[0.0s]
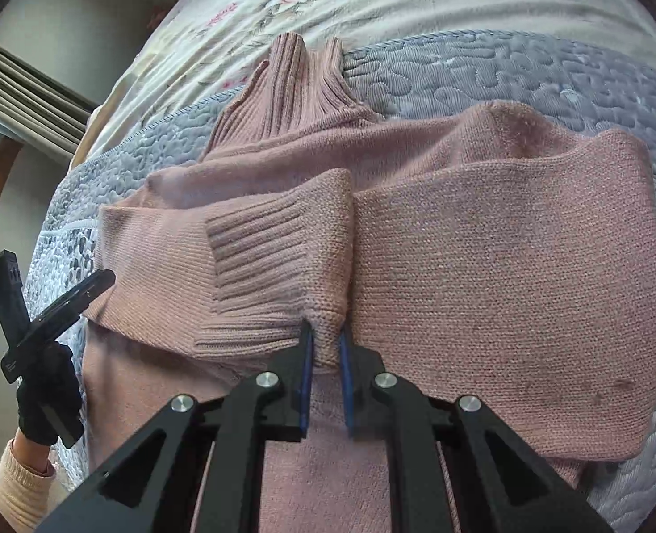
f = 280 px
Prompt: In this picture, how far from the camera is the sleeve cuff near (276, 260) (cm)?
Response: 14 cm.

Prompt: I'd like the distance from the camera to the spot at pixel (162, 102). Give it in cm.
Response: 33 cm.

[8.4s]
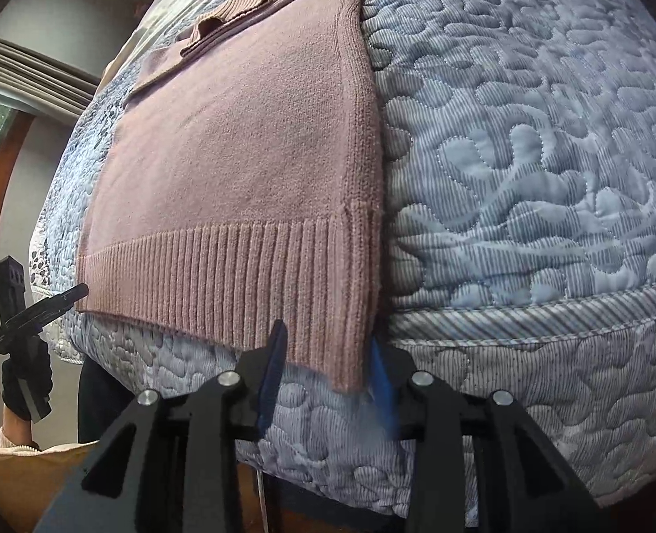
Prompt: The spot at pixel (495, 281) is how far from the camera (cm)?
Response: 10 cm.

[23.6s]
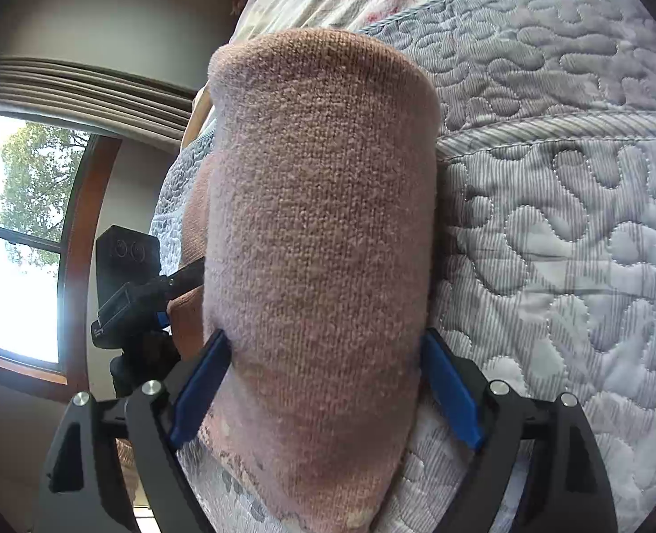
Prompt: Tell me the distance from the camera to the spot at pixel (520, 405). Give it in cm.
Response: 6 cm.

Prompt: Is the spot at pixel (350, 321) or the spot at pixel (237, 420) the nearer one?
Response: The spot at pixel (350, 321).

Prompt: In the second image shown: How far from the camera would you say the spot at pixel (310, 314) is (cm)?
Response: 13 cm.

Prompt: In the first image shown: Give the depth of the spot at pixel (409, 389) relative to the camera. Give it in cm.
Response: 7 cm.

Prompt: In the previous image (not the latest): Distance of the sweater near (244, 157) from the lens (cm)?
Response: 17 cm.

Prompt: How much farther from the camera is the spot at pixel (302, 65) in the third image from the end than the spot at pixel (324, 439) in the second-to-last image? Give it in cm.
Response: 8 cm.

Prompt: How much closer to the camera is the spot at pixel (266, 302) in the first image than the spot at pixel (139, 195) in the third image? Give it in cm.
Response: 94 cm.

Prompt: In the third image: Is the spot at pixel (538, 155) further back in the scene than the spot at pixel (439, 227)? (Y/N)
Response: N.

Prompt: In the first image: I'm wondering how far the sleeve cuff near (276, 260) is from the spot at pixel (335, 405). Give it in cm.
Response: 8 cm.

